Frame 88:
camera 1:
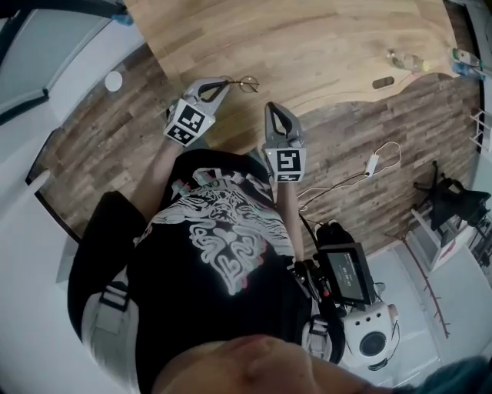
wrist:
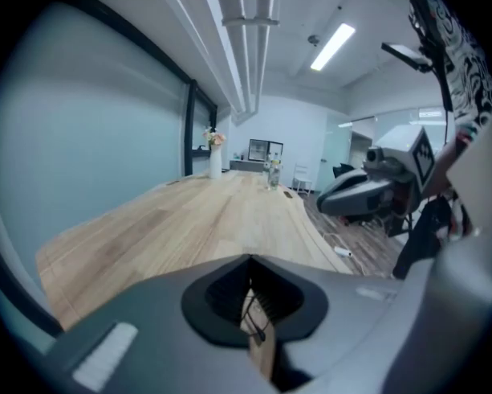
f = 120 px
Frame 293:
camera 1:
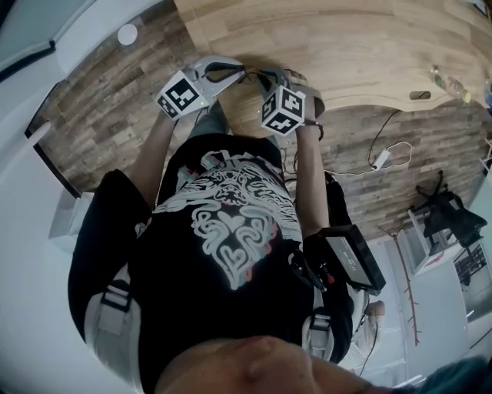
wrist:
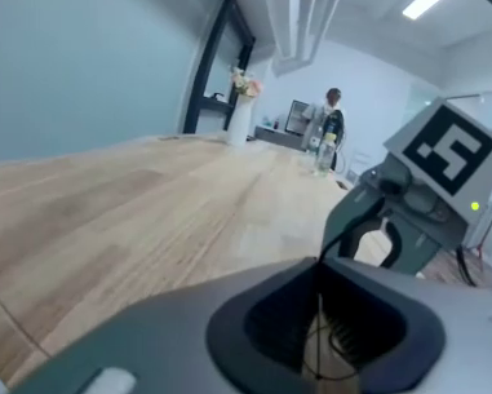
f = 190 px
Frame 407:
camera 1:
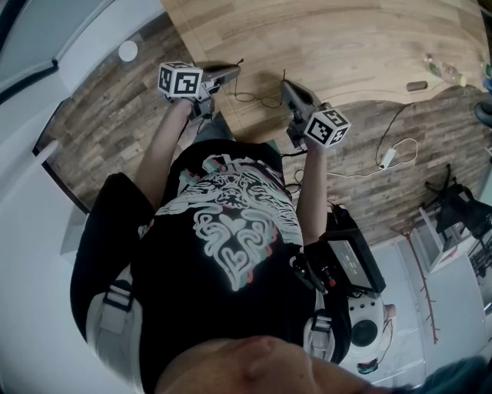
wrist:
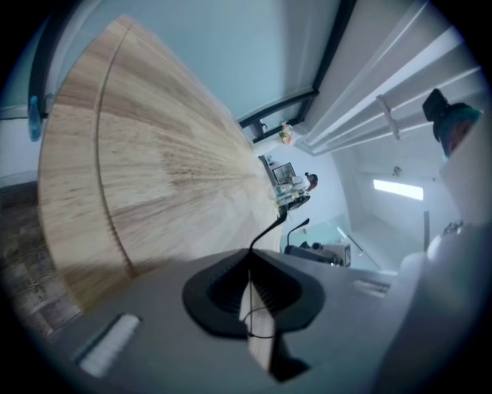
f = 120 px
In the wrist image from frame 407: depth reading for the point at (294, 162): 3.4 meters
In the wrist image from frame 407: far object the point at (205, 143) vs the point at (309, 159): the point at (309, 159)
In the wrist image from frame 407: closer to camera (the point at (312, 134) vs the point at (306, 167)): the point at (312, 134)
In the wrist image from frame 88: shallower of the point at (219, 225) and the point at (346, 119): the point at (219, 225)
